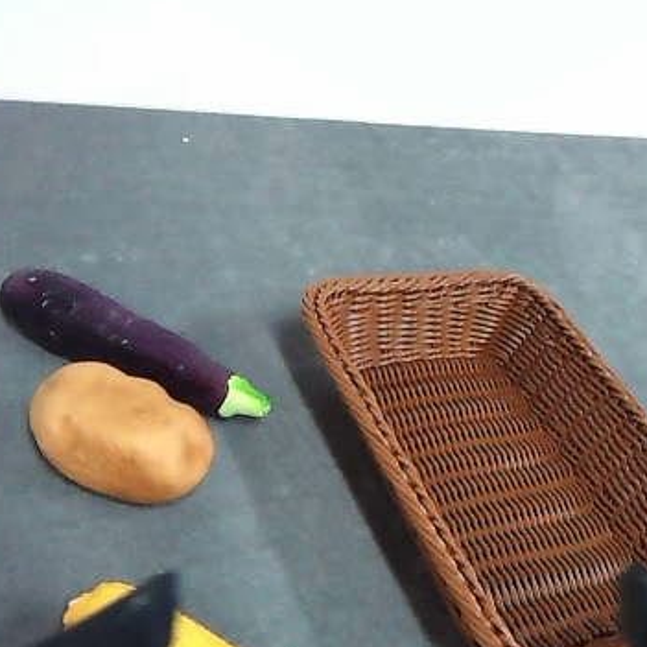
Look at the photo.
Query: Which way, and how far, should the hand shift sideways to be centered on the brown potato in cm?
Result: left by 13.1
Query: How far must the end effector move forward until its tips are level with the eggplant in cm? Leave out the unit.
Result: 36.3
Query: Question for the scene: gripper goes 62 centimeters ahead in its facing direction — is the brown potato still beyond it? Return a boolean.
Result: False
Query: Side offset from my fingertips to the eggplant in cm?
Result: left by 18.8
